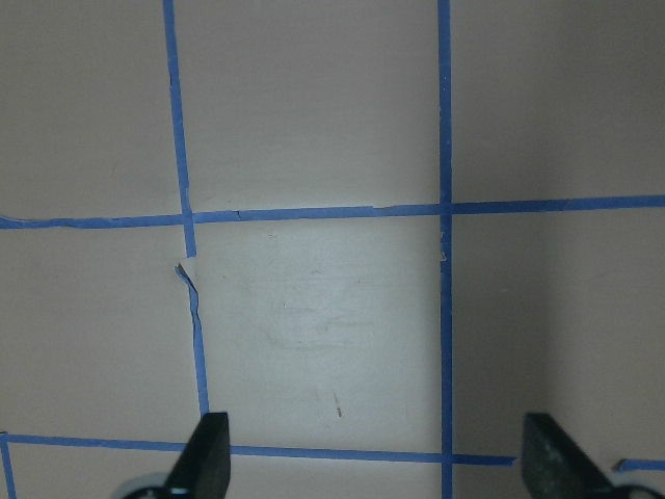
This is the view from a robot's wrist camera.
Find the depth of pixel (272, 40). (Unit: millimeters) 421 mm
how much deeper in the frame is pixel (140, 481) than pixel (392, 100)
(Unit: millimeters) 101 mm
Pixel (118, 401) is how far from the camera in millimeters? 504 mm
